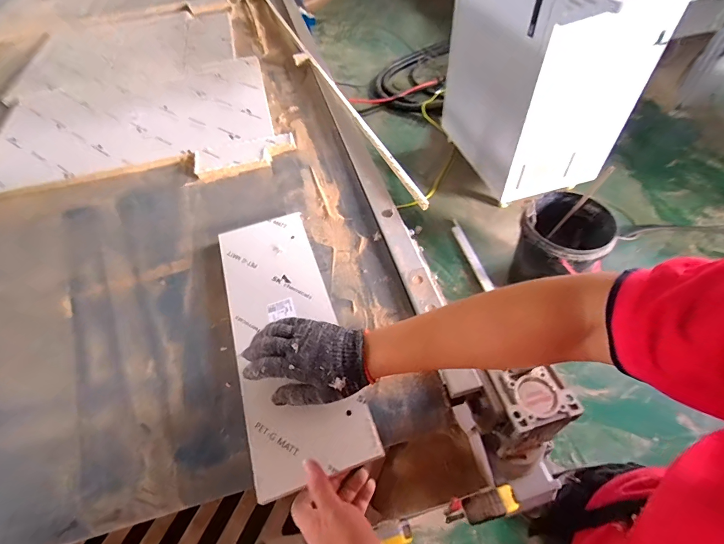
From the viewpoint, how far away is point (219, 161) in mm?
825

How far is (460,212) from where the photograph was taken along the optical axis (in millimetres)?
2195

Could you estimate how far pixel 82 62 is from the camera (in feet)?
4.150

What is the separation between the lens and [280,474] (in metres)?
0.428

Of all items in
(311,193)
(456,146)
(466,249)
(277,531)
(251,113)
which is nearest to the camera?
(277,531)

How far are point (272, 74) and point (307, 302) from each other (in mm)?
916

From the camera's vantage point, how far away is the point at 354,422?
1.513 ft

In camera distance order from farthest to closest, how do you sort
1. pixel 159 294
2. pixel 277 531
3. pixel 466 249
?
pixel 466 249 > pixel 159 294 > pixel 277 531

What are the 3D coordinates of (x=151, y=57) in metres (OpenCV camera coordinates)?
(-0.723, -0.736, 1.264)

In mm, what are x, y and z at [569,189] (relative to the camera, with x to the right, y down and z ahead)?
(1220, -488, 2167)

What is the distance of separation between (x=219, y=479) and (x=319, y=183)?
0.561m

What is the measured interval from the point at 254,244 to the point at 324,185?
0.213 meters

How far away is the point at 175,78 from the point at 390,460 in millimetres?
1238

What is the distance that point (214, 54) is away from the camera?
1244 millimetres

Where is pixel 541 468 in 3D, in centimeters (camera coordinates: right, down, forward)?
(27.8, 30.4, 57.0)

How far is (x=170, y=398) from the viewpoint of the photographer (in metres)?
0.510

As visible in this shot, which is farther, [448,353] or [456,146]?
[456,146]

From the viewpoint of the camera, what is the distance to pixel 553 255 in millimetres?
1424

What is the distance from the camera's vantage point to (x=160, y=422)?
495mm

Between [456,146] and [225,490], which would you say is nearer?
[225,490]

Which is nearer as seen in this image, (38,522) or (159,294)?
(38,522)

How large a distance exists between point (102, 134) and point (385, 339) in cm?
96.2

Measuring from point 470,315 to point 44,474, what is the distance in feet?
1.871
